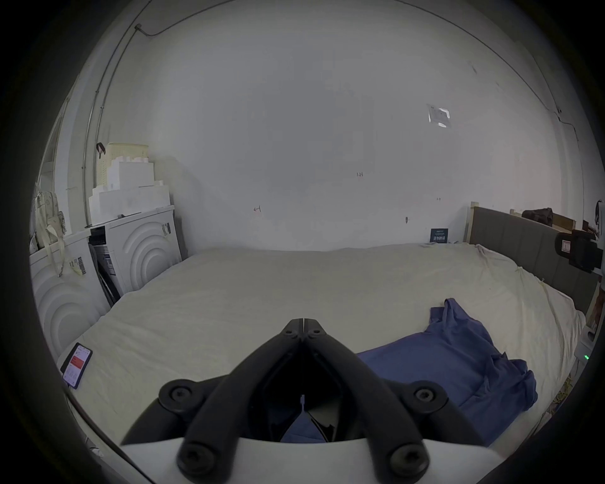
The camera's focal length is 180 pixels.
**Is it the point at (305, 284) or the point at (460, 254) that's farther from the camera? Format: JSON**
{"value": "point at (460, 254)"}

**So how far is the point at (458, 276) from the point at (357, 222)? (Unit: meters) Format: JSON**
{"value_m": 0.670}

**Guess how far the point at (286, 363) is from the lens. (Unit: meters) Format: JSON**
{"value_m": 0.071}

